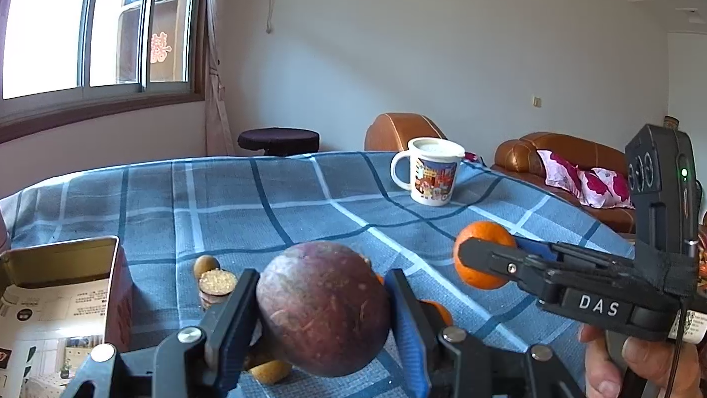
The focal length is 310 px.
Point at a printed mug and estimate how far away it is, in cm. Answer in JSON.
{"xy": [435, 159], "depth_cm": 45.8}
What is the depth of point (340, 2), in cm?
218.4
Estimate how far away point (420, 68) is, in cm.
231.9
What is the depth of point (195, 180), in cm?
42.7
